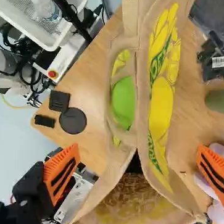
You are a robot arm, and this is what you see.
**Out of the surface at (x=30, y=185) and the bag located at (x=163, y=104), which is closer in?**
The surface at (x=30, y=185)

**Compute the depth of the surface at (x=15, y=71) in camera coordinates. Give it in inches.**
27.0 inches

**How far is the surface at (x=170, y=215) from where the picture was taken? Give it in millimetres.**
216 millimetres

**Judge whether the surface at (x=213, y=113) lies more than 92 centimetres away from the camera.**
Nope

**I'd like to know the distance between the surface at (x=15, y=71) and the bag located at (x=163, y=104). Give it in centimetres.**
62.3 centimetres

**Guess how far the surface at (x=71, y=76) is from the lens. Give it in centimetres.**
52.0 centimetres

